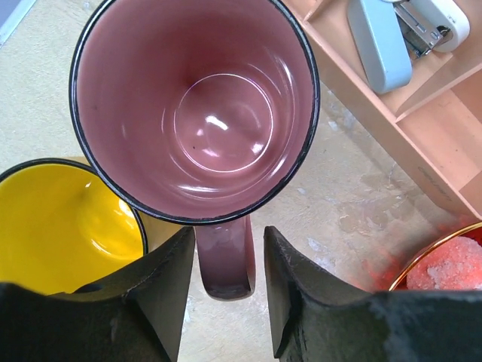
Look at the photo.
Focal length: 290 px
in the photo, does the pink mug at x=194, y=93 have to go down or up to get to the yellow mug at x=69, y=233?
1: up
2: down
2
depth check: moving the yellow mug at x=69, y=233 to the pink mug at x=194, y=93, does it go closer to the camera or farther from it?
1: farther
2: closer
2
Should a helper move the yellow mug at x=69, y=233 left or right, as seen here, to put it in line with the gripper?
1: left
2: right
2
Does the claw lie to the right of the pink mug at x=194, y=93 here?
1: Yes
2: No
1
